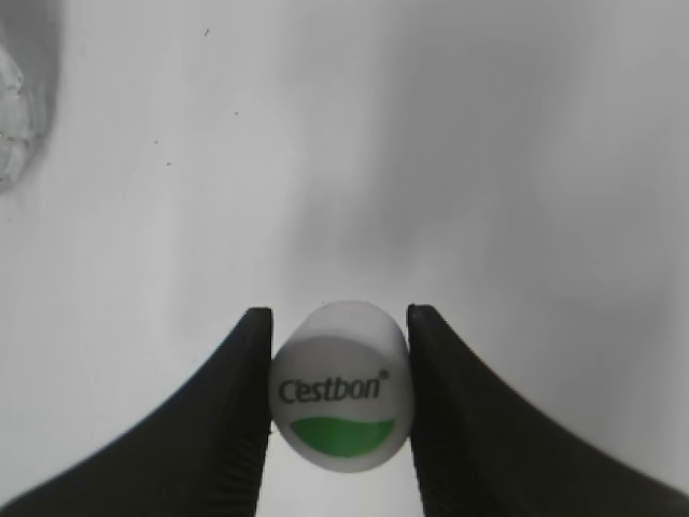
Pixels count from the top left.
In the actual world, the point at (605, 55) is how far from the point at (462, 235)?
0.06m

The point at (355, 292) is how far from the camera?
0.16m

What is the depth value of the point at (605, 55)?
0.14m

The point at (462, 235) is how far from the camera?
0.15m

